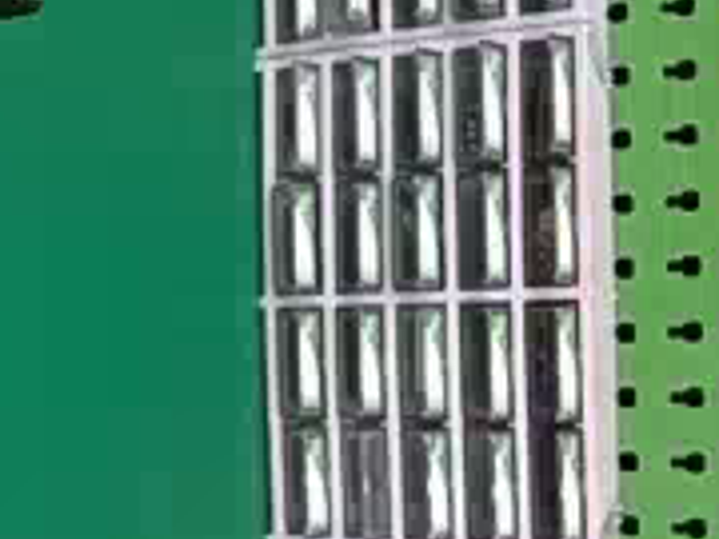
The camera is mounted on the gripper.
In this image, the depth of pixel (49,149) is roughly 44 cm.
The distance from the camera to pixel (593,69) is 56 cm.
Measured from the camera, the closer of pixel (45,281) and pixel (205,453) is pixel (45,281).
Of pixel (257,269) and pixel (65,173), the camera is farther from pixel (257,269).
